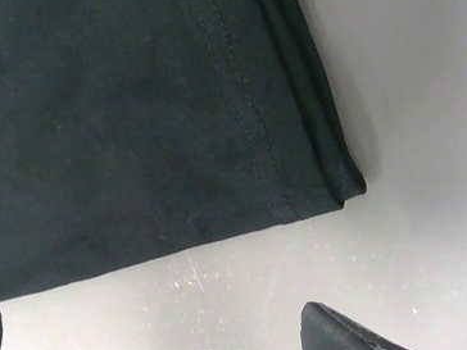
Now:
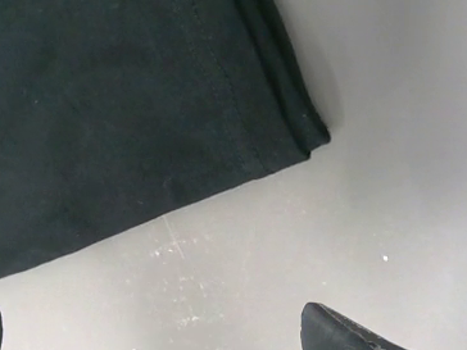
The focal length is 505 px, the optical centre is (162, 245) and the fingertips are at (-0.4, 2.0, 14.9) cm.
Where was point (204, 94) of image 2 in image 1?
[235, 136]
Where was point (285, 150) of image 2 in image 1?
[318, 199]
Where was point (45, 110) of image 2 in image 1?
[68, 137]
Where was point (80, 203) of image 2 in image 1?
[100, 231]
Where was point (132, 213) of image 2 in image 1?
[154, 246]
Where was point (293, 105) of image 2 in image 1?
[329, 155]
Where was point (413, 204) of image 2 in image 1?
[448, 260]
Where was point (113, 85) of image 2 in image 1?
[141, 117]
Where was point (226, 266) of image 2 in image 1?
[247, 303]
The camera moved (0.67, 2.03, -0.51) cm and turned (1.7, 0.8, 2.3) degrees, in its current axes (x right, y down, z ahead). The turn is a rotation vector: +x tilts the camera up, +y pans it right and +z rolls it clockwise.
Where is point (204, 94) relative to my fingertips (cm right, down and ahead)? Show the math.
Match in image 1: (235, 136)
Lens distortion: small
Without the rotation = (235, 136) rotated by (-1.7, -0.8, -2.3) degrees = (223, 149)
Shift in y = 149 − 94 = 55 px
Pixels from centre = 149 − 245 = -96 px
Depth = (focal length × move down − pixels from centre × move ahead) / shift = (505 × 2.03 − (-96) × (-0.51)) / 55 = (1025.15 − 48.96) / 55 = 976.19 / 55 = 17.7 cm
Right of the camera = (x − centre x) × depth / focal length = (204 − 162) × 17.7 / 505 = 1.5 cm
Down from the camera = (y − centre y) × depth / focal length = (94 − 245) × 17.7 / 505 = -5.3 cm
Offset = (right, down, depth) − fingertips = (1.5, -5.3, 17.7) − (-0.4, 2.0, 14.9) = (1.9, -7.3, 2.8) cm
Between the fingers? no
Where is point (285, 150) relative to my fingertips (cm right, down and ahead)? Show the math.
Match in image 1: (318, 199)
Lens distortion: small
Without the rotation = (318, 199) rotated by (-1.7, -0.8, -2.3) degrees = (308, 208)
Shift in y = 208 − 150 = 58 px
Pixels from centre = 208 − 245 = -37 px
Depth = (focal length × move down − pixels from centre × move ahead) / shift = (505 × 2.03 − (-37) × (-0.51)) / 58 = (1025.15 − 18.87) / 58 = 1006.28 / 58 = 17.3 cm
Right of the camera = (x − centre x) × depth / focal length = (285 − 162) × 17.3 / 505 = 4.2 cm
Down from the camera = (y − centre y) × depth / focal length = (150 − 245) × 17.3 / 505 = -3.3 cm
Offset = (right, down, depth) − fingertips = (4.2, -3.3, 17.3) − (-0.4, 2.0, 14.9) = (4.6, -5.3, 2.4) cm
Between the fingers? no
